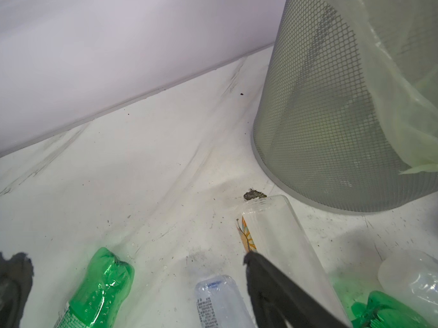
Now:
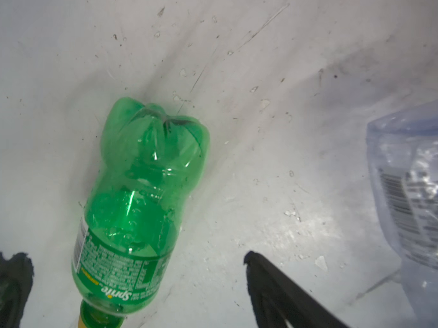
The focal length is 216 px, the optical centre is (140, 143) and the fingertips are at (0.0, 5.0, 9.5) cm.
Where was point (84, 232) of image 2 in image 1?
[66, 309]
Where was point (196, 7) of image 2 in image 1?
[142, 218]
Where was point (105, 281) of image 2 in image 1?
out of view
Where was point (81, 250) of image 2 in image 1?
[60, 320]
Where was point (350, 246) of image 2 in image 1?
out of view
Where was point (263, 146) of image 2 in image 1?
[163, 290]
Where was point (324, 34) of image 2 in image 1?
[187, 242]
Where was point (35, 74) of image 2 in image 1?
[65, 227]
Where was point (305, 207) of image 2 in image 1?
out of view
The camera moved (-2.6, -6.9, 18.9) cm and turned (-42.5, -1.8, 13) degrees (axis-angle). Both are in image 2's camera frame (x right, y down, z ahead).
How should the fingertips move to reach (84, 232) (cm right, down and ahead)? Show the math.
In image 1: (66, 309)
Lens distortion: small, but non-square pixels can throw off triangulation
Estimated depth ≈ 12.4 cm
Right of the camera ≈ -3.2 cm
Down from the camera ≈ 4.8 cm
Offset = (right, down, depth) − fingertips = (-3.2, 4.8, 12.4) − (0.0, 5.0, 9.5) = (-3.2, -0.2, 2.9) cm
Between the fingers? no
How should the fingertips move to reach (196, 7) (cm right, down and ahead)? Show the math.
In image 1: (142, 218)
Lens distortion: small
With the camera's turn undone = (142, 218) rotated by (42.5, 1.8, -13) degrees = (147, 48)
Shift in x = 147 − 196 = -49 px
Pixels from centre = 147 − 140 = 7 px
Depth = (focal length × move right − pixels from centre × move ahead) ÷ shift = (216 × (-2.6) − 7 × 18.9) ÷ (-49) = (-561.6 − 132.3) ÷ (-49) = -693.9 ÷ (-49) = 14.2 cm
Right of the camera ≈ 3.7 cm
Down from the camera ≈ -8.4 cm
Offset = (right, down, depth) − fingertips = (3.7, -8.4, 14.2) − (0.0, 5.0, 9.5) = (3.7, -13.4, 4.7) cm
Between the fingers? no
